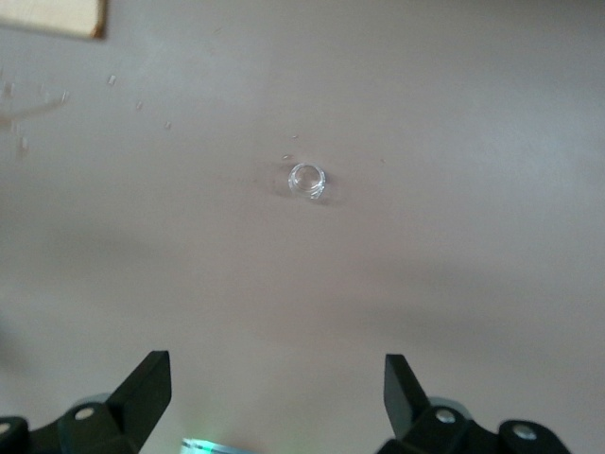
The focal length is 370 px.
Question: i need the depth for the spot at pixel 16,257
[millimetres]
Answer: 596 mm.

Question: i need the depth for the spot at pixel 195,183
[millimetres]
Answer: 558 mm.

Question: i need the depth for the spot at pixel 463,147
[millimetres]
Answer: 531 mm.

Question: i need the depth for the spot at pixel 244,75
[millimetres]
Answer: 522 mm.

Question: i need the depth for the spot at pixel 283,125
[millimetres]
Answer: 534 mm.

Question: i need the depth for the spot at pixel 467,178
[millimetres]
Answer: 540 mm.

